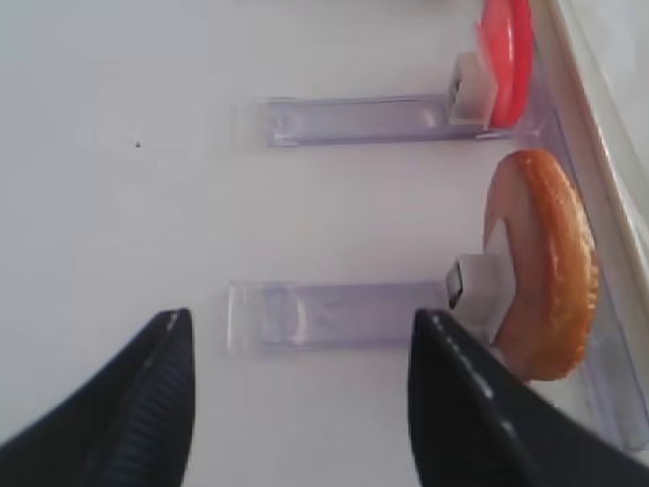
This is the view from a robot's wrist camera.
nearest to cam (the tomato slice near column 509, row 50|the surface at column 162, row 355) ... the surface at column 162, row 355
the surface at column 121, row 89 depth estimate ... 41.6 centimetres
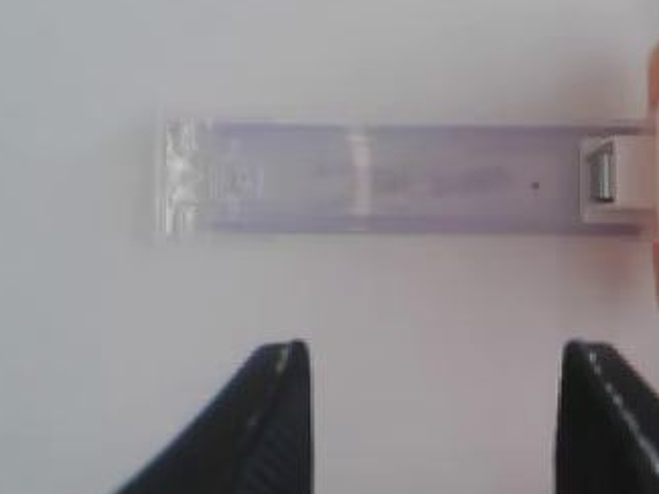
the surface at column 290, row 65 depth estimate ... 32.0 centimetres
